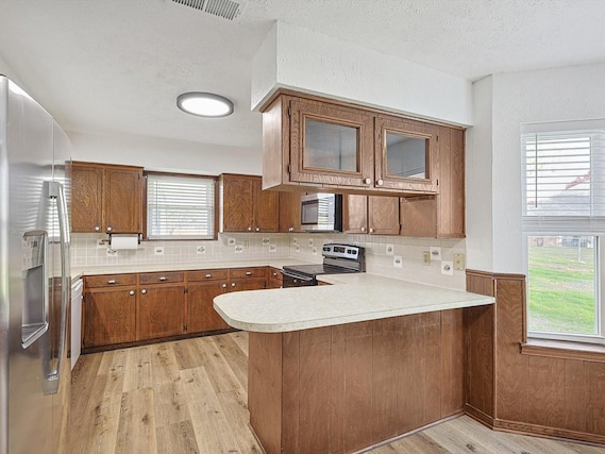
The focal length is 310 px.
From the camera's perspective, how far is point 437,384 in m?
2.22

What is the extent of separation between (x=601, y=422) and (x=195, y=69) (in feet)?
11.8

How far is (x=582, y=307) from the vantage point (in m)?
2.14

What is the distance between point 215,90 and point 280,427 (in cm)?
248

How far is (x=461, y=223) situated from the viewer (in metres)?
2.38

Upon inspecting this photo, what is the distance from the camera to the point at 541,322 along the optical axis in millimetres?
2222

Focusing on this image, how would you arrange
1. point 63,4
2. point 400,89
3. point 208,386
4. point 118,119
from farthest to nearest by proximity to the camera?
point 118,119 → point 208,386 → point 400,89 → point 63,4

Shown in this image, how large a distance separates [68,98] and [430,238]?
332cm

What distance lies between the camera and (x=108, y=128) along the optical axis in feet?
11.6

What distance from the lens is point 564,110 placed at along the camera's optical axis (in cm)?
211

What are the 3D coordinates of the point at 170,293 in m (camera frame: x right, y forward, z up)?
(-1.59, 3.74, -0.81)

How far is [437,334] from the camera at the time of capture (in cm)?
224

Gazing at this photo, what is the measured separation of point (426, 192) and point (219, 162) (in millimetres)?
3037

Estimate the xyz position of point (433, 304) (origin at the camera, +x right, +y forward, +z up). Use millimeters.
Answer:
(819, 1960, -487)

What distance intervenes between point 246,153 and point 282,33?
2967 millimetres

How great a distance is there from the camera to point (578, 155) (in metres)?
2.12

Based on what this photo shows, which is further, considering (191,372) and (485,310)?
(191,372)

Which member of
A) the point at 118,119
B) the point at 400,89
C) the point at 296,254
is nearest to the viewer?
the point at 400,89

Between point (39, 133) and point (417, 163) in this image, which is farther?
point (417, 163)

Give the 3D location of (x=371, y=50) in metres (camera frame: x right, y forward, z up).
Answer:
(0.43, 1.93, 1.09)

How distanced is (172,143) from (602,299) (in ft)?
14.8

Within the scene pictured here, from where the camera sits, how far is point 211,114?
297cm

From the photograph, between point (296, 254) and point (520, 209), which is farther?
point (296, 254)
